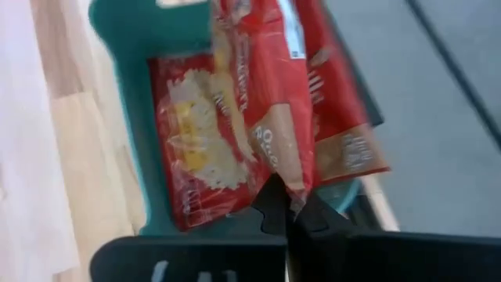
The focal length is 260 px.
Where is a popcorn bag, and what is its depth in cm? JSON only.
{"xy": [216, 172], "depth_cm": 21.2}
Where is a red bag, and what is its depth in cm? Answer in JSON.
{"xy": [348, 156], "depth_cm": 15.9}
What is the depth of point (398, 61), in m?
1.379
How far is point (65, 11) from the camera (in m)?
0.256
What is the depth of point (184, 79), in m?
0.230
